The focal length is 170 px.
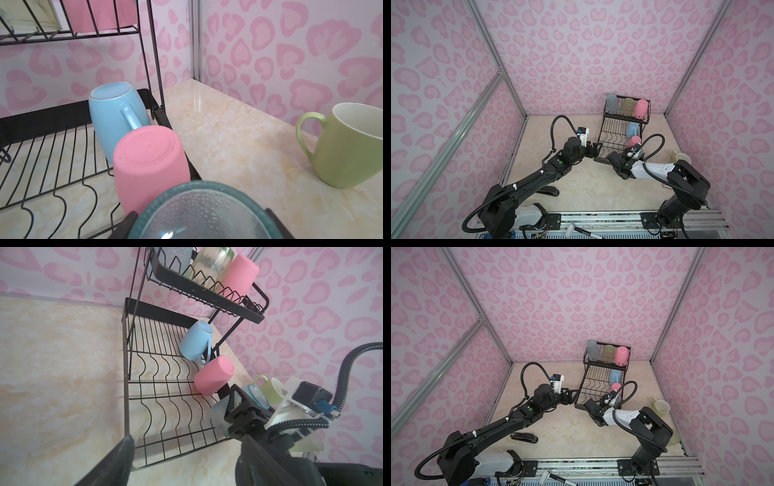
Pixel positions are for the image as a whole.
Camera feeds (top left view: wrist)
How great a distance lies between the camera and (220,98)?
482 mm

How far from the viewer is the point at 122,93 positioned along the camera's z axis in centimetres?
22.5

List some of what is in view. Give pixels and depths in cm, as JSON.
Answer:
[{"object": "light blue mug", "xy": [115, 116], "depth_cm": 21.9}]

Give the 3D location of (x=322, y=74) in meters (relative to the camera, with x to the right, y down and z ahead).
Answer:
(0.284, -0.090, 0.352)

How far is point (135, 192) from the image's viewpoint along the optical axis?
0.135m

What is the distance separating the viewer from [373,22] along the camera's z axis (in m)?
0.273

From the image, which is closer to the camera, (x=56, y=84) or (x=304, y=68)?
(x=304, y=68)

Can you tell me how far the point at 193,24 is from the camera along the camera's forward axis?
55.2 centimetres

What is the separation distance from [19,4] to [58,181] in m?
0.214

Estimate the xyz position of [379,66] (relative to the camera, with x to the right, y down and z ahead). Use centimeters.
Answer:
(33.2, -8.7, 28.4)

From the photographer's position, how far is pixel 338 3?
0.981ft

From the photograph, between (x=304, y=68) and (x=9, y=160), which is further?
(x=304, y=68)

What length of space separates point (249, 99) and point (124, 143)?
0.449 metres

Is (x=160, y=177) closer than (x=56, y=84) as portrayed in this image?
Yes

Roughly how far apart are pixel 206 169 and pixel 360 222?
0.716 feet

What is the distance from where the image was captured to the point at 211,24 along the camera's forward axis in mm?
539

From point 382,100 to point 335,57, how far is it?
0.110 m

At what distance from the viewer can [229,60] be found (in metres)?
0.532
